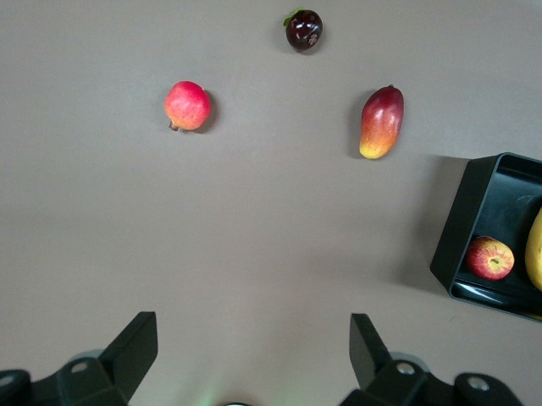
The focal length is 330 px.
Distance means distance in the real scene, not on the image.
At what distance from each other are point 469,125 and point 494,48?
132 millimetres

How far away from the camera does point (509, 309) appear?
56.2 cm

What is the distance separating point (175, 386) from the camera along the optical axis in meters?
0.695

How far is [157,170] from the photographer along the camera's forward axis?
0.627 metres

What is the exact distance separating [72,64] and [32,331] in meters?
0.558

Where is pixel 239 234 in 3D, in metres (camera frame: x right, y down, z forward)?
(-0.067, 0.054, 0.636)

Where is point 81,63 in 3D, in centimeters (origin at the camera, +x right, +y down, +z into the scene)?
(-35.7, -26.8, 60.5)

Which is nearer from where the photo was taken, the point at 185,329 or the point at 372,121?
the point at 372,121

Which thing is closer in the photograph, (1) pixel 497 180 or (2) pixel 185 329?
(1) pixel 497 180

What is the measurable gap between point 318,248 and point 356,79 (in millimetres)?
316

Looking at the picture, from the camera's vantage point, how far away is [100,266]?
66.5 cm

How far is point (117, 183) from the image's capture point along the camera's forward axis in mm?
636

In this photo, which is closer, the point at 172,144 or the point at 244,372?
the point at 172,144

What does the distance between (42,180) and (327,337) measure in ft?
2.119

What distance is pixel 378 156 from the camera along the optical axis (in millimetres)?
563

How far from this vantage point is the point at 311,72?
0.582 m

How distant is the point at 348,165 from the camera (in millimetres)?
602
